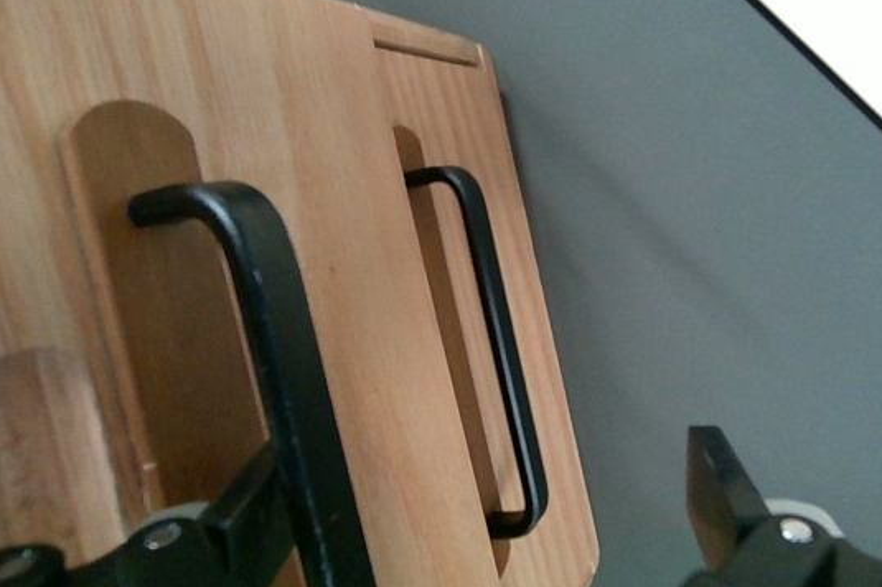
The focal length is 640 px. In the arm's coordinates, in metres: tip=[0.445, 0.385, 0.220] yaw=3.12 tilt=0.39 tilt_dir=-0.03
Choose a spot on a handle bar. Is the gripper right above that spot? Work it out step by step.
Handle bar: at (269, 317)
Going straight down, the gripper lands at: (673, 260)
Offset right in the image ≈ -0.028 m
Offset up in the image ≈ 0.038 m, ignoring height (the point only appears below the landing spot because of the viewpoint)
Image right, in the arm's axes = (cos(yaw), sin(yaw)) = (cos(3.12), sin(3.12)) = (-1.000, 0.022)
Image up, in the arm's axes = (-sin(yaw), cos(yaw)) = (-0.022, -1.000)
Move = offset right * image right + offset up * image up = -0.028 * (-1.000, 0.022) + 0.038 * (-0.022, -1.000) = (0.027, -0.039) m
New position = tip + move = (0.445, 0.385) + (0.027, -0.039) = (0.472, 0.346) m
Length of the move = sqrt(0.027^2 + (-0.039)^2) = 0.047 m
Lined up (within 0.02 m)? 0.047 >= 0.02, so no
